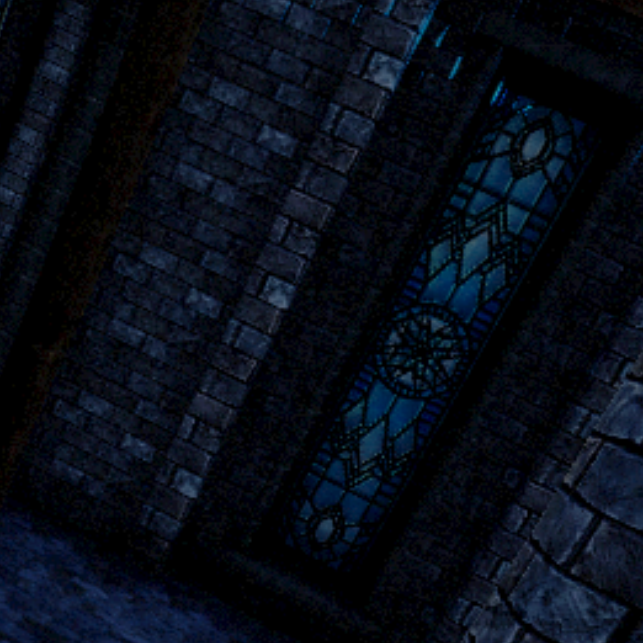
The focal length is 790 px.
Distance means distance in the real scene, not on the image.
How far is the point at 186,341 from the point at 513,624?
207 inches

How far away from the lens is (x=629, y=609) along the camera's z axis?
2.43 metres

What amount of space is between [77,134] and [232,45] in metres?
2.56

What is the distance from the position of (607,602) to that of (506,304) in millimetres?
5416

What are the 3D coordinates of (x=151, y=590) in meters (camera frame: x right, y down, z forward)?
(-1.58, 2.50, 6.93)

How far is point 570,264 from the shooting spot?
7.35 m

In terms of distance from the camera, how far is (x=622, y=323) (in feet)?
23.8

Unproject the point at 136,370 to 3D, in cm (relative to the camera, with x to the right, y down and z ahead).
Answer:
(-176, 47, 738)

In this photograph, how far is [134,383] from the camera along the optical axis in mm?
7385

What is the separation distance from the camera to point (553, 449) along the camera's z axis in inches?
283

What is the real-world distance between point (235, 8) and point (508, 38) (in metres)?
2.25

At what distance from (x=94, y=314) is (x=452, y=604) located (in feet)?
14.1

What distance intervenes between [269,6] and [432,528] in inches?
188

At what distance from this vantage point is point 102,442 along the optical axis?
7.39 meters

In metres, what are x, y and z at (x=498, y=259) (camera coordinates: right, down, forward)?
(1.50, -0.46, 7.73)

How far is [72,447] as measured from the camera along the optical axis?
24.3 feet

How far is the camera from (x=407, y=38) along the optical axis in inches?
287

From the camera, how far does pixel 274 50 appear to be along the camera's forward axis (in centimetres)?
739
